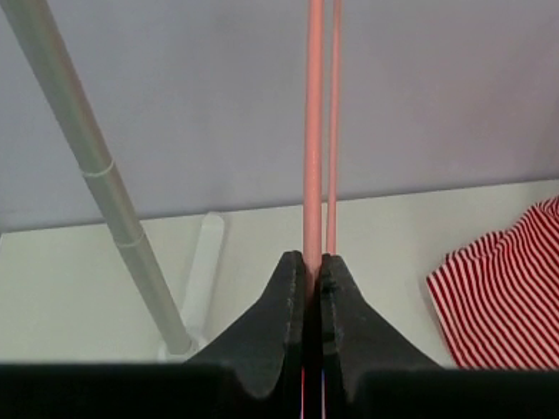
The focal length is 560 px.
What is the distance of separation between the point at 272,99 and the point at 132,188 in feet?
0.744

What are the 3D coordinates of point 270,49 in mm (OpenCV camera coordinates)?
(-8, -156, 542)

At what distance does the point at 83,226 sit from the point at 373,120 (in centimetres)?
41.5

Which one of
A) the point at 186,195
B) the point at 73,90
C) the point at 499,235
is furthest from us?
the point at 186,195

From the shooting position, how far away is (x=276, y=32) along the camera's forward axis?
0.525 m

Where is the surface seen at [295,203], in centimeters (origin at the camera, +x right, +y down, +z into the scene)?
(2.2, -0.8, 75.3)

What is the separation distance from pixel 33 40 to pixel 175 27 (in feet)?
0.847

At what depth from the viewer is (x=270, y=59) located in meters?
0.551

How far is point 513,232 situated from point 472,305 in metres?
0.120

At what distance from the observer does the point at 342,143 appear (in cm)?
65.7

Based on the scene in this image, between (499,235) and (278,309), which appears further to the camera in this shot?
(499,235)

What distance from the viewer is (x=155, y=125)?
61.8 cm

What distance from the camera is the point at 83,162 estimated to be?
0.350 metres

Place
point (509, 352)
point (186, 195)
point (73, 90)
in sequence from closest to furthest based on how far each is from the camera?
1. point (73, 90)
2. point (509, 352)
3. point (186, 195)

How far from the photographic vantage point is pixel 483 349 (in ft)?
1.950

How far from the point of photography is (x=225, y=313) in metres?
0.670

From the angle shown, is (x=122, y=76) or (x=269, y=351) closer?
(x=269, y=351)

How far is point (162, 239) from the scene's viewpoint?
743 mm

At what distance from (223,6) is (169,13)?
0.049m

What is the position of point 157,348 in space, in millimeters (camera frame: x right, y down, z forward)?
(-138, 159, 655)

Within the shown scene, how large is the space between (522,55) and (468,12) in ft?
0.295

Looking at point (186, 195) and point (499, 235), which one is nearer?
point (499, 235)

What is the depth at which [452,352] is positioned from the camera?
23.64 inches
